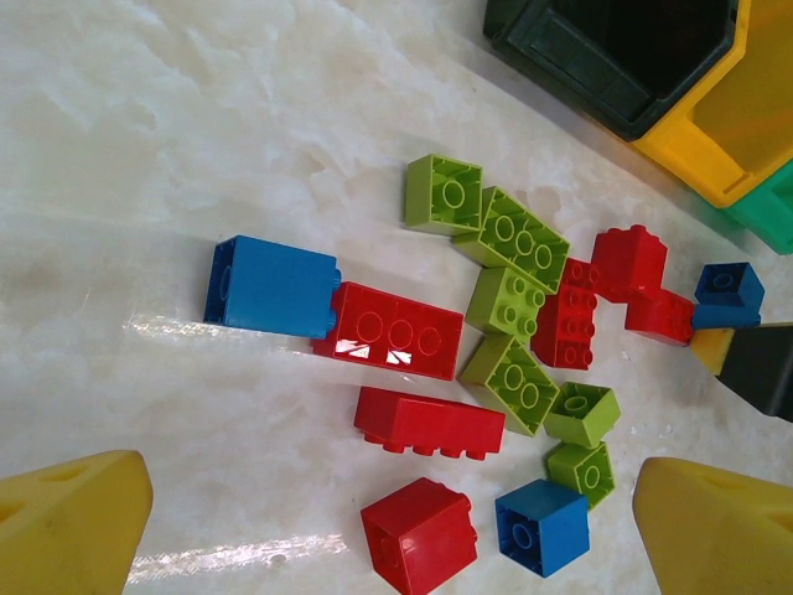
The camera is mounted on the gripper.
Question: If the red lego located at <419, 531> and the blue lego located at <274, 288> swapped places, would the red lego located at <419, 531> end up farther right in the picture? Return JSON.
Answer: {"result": "no"}

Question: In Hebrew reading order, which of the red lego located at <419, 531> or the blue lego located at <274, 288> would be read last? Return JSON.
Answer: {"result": "the blue lego"}

